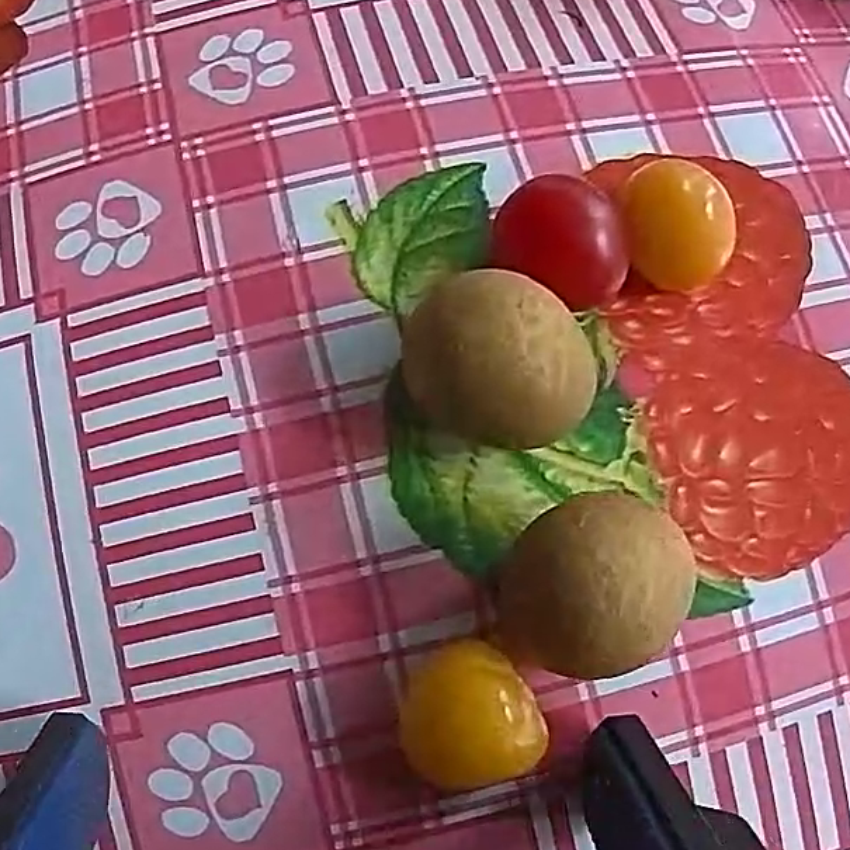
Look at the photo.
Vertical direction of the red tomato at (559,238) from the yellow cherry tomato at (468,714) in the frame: up
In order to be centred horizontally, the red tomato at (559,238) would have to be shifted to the left.
